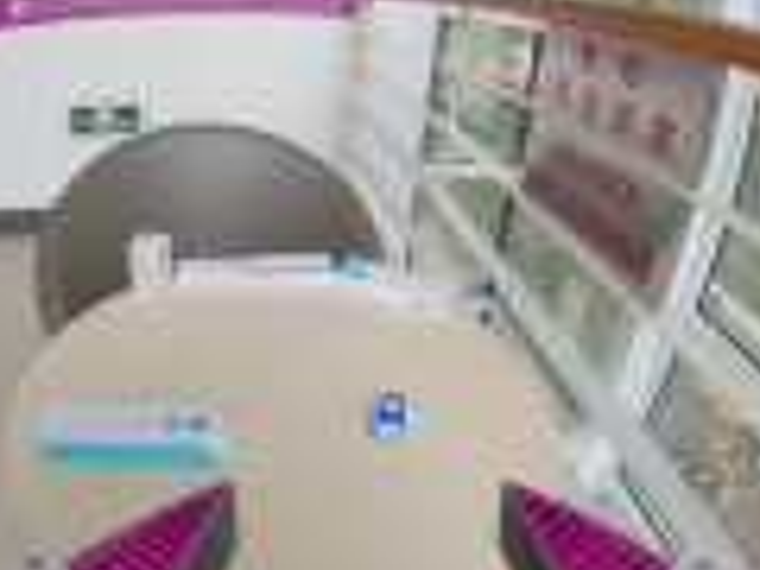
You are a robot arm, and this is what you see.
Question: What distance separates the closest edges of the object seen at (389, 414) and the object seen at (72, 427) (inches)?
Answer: 6

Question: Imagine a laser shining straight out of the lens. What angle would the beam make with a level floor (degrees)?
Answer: 29

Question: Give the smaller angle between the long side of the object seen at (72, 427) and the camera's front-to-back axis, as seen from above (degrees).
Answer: 75

